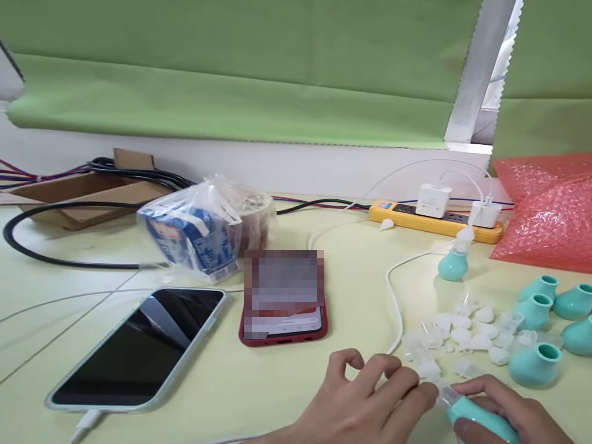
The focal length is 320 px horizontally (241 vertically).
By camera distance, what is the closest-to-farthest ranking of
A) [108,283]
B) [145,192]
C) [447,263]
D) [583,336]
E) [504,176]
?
[583,336] < [447,263] < [108,283] < [504,176] < [145,192]

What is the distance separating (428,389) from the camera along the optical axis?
6.39 inches

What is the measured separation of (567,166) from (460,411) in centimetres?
48.7

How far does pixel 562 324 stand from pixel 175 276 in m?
0.437

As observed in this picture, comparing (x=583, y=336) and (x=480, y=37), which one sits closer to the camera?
(x=583, y=336)

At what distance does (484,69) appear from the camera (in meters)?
0.489

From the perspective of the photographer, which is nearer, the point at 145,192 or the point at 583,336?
the point at 583,336

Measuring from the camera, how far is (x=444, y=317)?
291 millimetres

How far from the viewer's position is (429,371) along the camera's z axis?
0.759 ft

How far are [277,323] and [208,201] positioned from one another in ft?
0.568

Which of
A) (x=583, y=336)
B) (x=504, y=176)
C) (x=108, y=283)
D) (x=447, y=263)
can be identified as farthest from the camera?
(x=504, y=176)

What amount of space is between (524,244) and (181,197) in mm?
420

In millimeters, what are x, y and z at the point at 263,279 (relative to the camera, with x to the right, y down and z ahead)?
(-36, 90, 392)

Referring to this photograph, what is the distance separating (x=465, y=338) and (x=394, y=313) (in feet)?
0.260

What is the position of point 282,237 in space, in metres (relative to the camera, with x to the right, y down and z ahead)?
(-0.017, 0.031, 0.494)

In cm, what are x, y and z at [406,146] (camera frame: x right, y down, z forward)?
(18.5, -17.1, 53.9)

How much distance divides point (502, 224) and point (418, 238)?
13.7 centimetres

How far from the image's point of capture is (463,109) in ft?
1.739

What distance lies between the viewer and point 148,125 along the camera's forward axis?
2.107 ft

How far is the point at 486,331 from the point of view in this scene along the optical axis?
0.859ft

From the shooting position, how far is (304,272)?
1.273 feet

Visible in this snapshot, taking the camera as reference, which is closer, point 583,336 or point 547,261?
point 583,336

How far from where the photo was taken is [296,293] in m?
0.374
